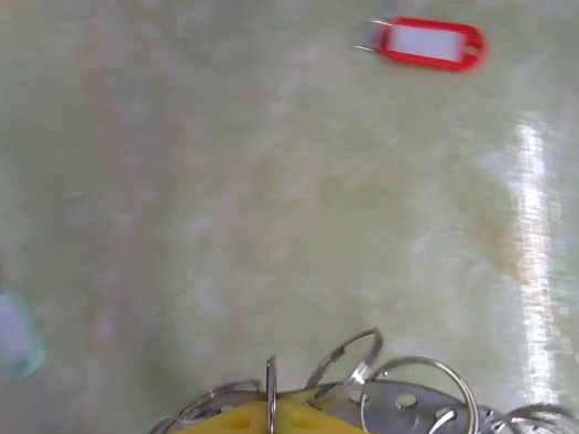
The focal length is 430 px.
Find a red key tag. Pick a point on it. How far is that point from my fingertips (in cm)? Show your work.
Where the fingertips would meet: at (270, 397), depth ≈ 9.5 cm
Red key tag: at (445, 46), depth ≈ 19.5 cm
Ahead = object depth − fingertip depth = 19.5 − 9.5 = 10.0 cm
Right of the fingertips ≈ 8.1 cm
Down from the fingertips ≈ -12.7 cm
Total distance = √(ahead² + right² + down²) = √(10.0² + 8.1² + (-12.7)²) = 18.1 cm
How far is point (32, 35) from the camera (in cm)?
24.2
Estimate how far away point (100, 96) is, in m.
0.229
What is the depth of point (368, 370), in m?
0.186
